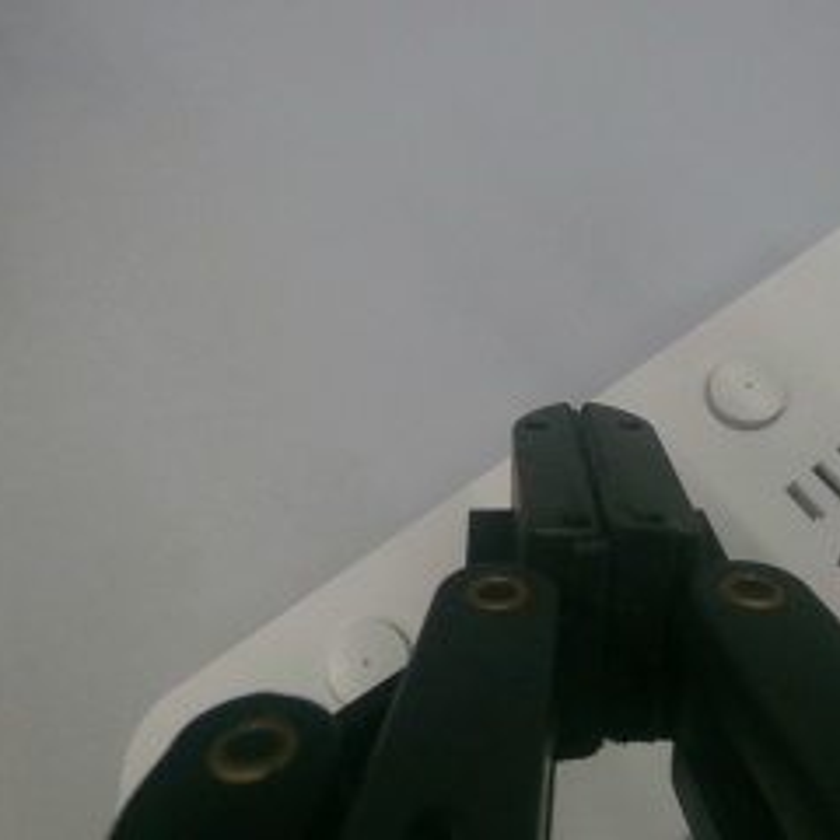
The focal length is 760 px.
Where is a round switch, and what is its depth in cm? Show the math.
Location: (372, 649)
Edge pixels: (327, 680), (397, 633)
Size in the image = sqrt((397 - 327)^2 + (680 - 633)^2) = 84 px
Actual size: about 1.4 cm
Depth = focal length * actual size / size in the image = 760 * 1.4 / 84 = 12.7 cm
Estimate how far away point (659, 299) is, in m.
0.191
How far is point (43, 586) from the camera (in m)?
0.172
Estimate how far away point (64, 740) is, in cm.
15.9
